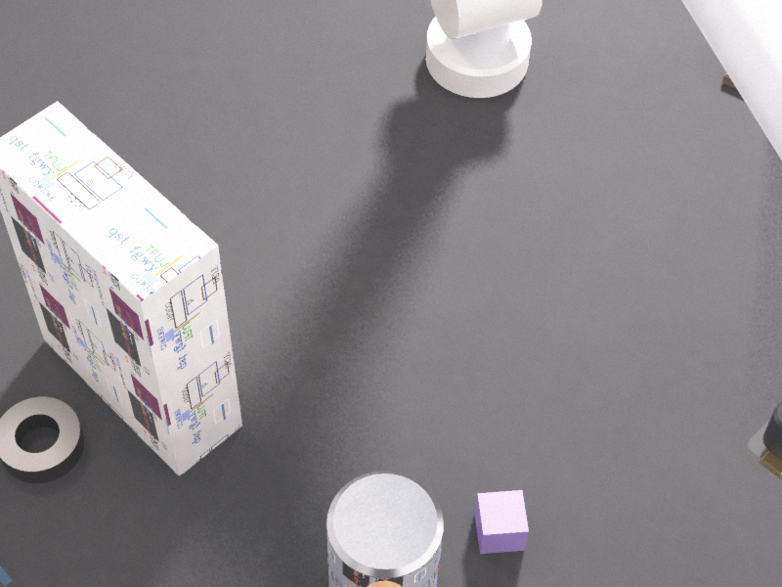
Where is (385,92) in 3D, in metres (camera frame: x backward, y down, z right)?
(-1.255, -0.176, -0.005)

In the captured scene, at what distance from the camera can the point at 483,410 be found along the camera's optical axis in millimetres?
1078

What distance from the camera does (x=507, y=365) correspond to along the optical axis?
3.610 ft

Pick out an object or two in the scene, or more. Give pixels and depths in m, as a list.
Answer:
- can (384,532): 0.900 m

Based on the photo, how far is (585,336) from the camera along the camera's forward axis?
1.117m

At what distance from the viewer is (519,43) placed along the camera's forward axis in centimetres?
124.4

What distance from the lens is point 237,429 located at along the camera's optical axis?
1063 millimetres

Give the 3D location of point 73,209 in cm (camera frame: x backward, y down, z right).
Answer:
(-89.0, -5.2, -19.7)

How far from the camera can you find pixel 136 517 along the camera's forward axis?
102.3 cm

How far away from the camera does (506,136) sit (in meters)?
1.230

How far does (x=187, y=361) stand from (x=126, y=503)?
5.84 inches

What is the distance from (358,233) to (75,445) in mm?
289

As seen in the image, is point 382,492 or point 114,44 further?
point 114,44

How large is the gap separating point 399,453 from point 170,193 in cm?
30.5

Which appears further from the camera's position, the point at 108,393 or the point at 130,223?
the point at 108,393

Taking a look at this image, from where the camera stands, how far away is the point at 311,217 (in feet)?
3.860

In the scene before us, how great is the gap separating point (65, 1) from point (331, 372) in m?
0.466

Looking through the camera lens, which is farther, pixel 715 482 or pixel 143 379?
pixel 715 482
